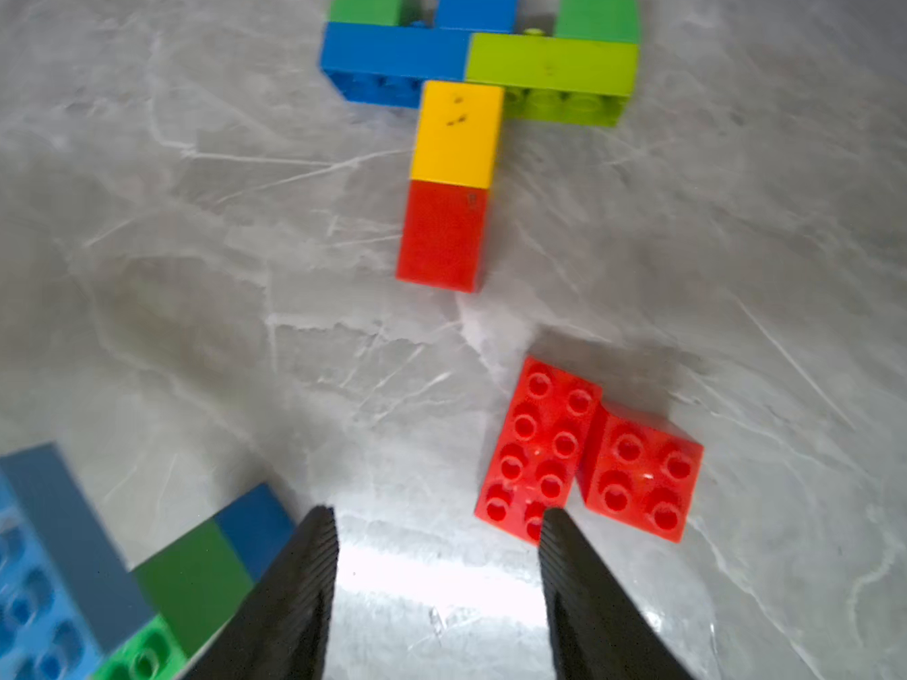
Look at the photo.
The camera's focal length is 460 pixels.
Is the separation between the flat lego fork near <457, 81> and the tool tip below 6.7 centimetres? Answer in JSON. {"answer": false}
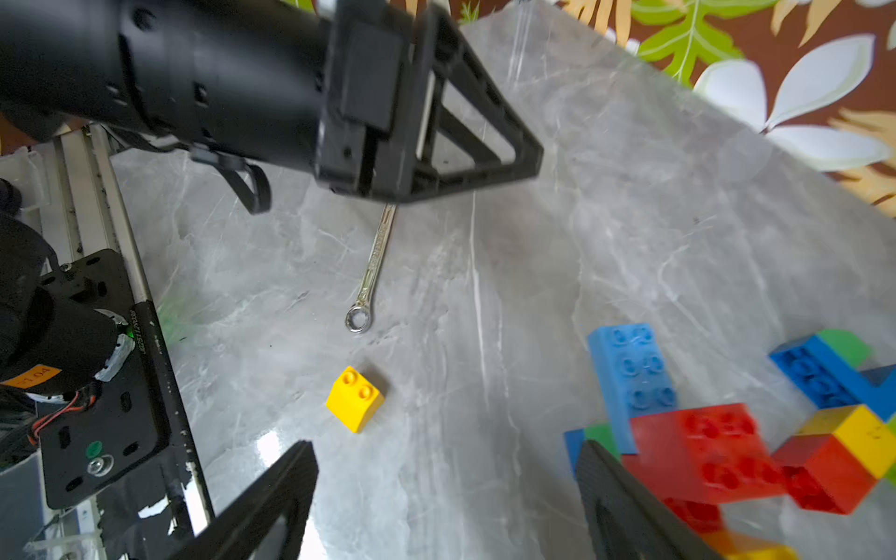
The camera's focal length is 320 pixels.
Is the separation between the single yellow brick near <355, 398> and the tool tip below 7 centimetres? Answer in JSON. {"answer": false}
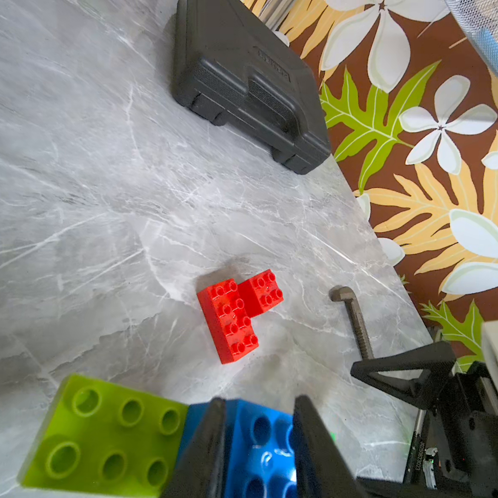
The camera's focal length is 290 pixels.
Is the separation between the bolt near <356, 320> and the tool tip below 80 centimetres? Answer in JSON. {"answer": true}
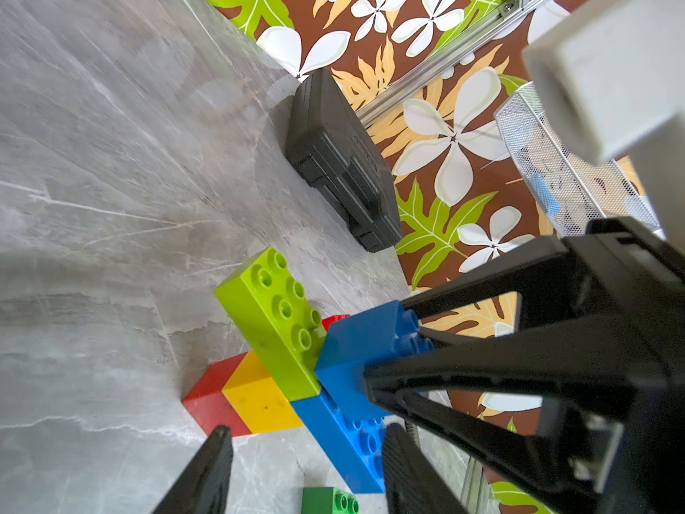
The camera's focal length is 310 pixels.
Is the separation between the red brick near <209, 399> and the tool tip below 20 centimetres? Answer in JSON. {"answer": true}
